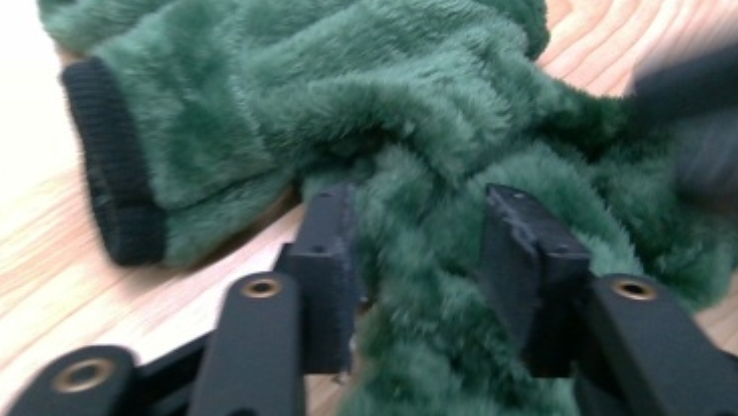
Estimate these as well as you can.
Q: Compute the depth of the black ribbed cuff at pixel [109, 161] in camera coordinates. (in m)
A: 0.108
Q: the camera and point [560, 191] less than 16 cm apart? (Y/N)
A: Y
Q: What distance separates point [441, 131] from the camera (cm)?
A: 10.4
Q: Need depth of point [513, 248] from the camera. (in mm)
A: 82
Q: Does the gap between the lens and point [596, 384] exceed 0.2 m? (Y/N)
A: N
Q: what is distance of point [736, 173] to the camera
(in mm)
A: 87
